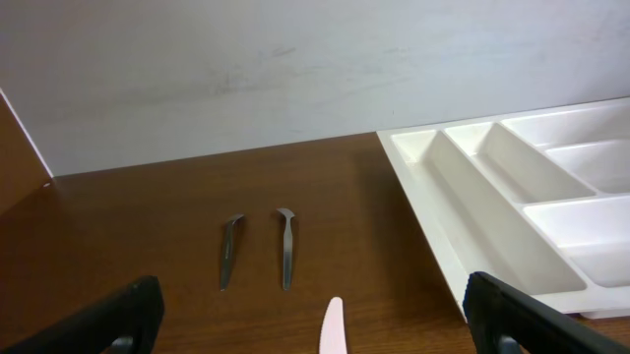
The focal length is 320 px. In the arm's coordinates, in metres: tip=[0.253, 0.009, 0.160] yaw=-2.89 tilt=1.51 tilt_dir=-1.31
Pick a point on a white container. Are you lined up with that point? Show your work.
White container: at (515, 178)
Spot straight below the gripper: below the picture
Gap right in the picture ≈ 0.238 m
Gap up in the picture ≈ 0.293 m
Picture right, in the arm's axes = (cos(yaw), sin(yaw)) = (cos(-2.89), sin(-2.89)) = (-0.969, -0.249)
Picture up, in the arm's axes = (-sin(yaw), cos(yaw)) = (0.249, -0.969)
Move = gap right * picture right + gap up * picture up = 0.238 * (-0.969, -0.249) + 0.293 * (0.249, -0.969) = (-0.158, -0.343) m
Goal = tip + move = (0.253, 0.009) + (-0.158, -0.343) = (0.095, -0.334) m
Length of the move = sqrt((-0.158)^2 + (-0.343)^2) = 0.378 m
Lined up (within 0.02 m)? 0.378 >= 0.02, so no
